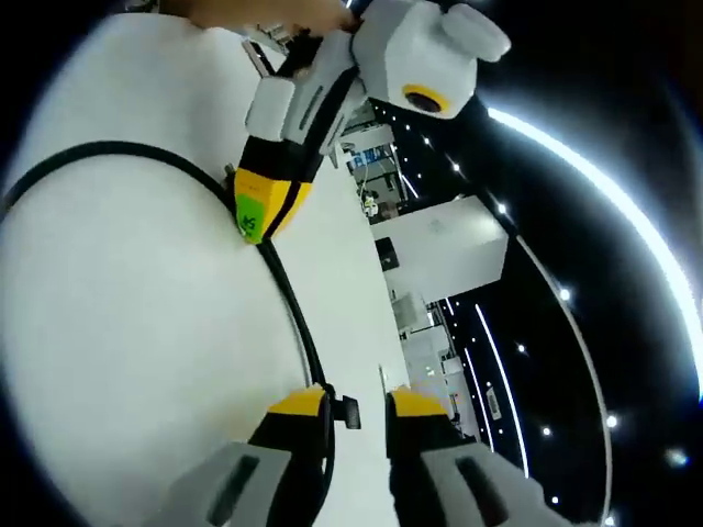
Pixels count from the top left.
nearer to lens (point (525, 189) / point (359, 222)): point (359, 222)
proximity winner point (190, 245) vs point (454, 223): point (190, 245)
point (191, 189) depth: 9.4 cm
